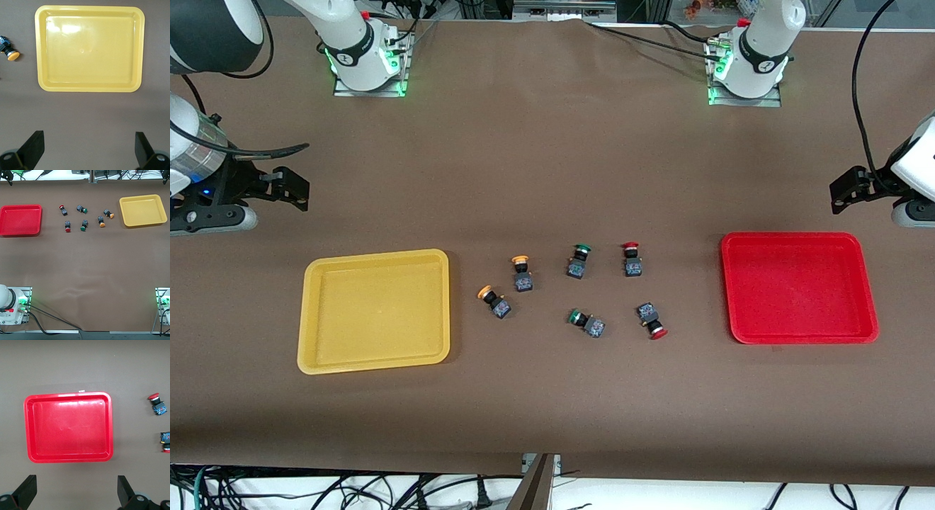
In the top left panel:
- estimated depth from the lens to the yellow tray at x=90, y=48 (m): 0.511
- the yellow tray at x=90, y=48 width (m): 0.336
